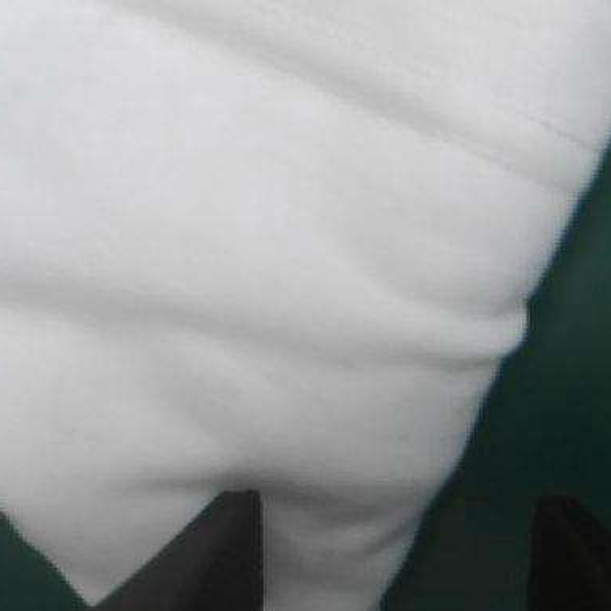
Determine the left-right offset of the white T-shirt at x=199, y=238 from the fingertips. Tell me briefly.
Just about 1.1 inches to the left.
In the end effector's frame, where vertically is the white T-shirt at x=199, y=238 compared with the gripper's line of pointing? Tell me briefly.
A correction of 1.9 inches up.
